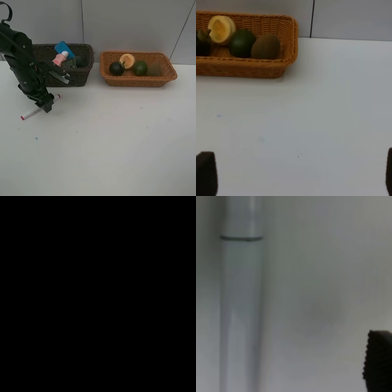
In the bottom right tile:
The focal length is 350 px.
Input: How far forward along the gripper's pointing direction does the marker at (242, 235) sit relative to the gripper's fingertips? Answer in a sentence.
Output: Moving straight along its axis, the tool tip reaches the level of the marker at (242, 235) after 22 millimetres.
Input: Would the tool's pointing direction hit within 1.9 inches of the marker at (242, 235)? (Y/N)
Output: Y
